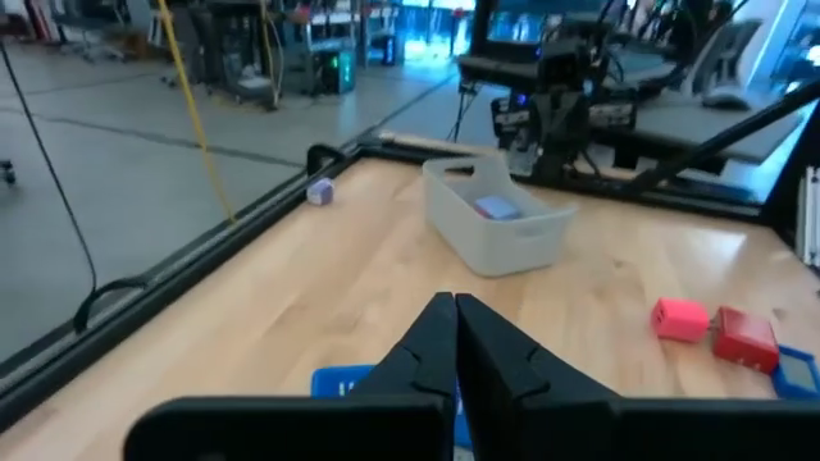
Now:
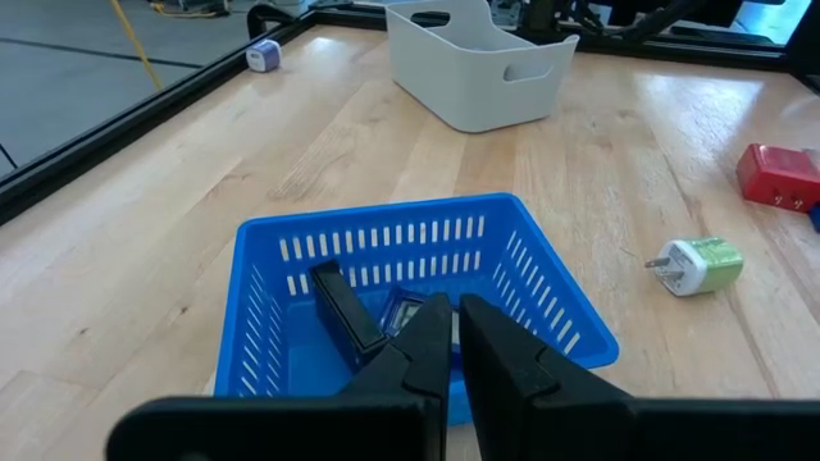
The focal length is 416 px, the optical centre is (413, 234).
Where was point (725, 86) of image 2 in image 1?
[712, 238]
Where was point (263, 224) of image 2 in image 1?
[329, 373]
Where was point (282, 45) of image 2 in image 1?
[334, 179]
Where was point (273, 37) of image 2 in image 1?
[328, 174]
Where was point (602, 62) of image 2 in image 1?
[605, 208]
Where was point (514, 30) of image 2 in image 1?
[528, 176]
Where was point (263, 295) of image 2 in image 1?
hidden
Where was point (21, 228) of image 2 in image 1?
[136, 344]
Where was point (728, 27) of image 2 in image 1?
[719, 176]
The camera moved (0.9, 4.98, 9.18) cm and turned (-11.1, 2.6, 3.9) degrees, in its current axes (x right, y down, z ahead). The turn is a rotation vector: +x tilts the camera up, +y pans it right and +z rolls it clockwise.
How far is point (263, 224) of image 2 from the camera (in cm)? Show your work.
Match in image 1: (329, 373)
Lens distortion: small
Without the rotation = (329, 373) rotated by (11.1, -2.6, -3.9) degrees = (320, 295)
Disparity in y = 295 - 224 = 71 px
Pixels from centre = 295 - 234 = 61 px
Depth = (focal length × move down - pixels from centre × move ahead) / disparity = (416 × 4.98 - 61 × 9.18) / 71 = (2071.68 - 559.98) / 71 = 1511.7 / 71 = 21.3 cm
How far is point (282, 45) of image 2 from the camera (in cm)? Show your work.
Match in image 1: (334, 179)
Lens distortion: small
Without the rotation = (334, 179) rotated by (11.1, -2.6, -3.9) degrees = (304, 99)
Disparity in y = 99 - 45 = 54 px
Pixels from centre = 99 - 234 = -135 px
Depth = (focal length × move down - pixels from centre × move ahead) / disparity = (416 × 4.98 - (-135) × 9.18) / 54 = (2071.68 - (-1239.3)) / 54 = 3310.98 / 54 = 61.3 cm
